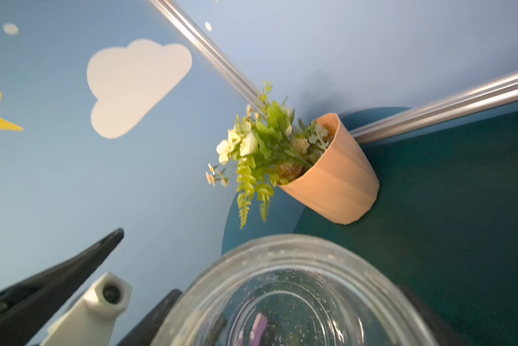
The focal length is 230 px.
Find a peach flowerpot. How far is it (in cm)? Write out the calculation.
Location: (338, 185)
Opposite edges: (314, 211), (357, 143)
Apparent size = √((357 − 314)² + (211 − 143)²) = 80 px
Real size ≈ 16.3 cm
Depth = focal length × real size ÷ apparent size = 230 × 16.3 ÷ 80 = 46.9 cm
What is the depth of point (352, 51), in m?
0.464
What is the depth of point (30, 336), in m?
0.109
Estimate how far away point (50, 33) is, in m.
0.492
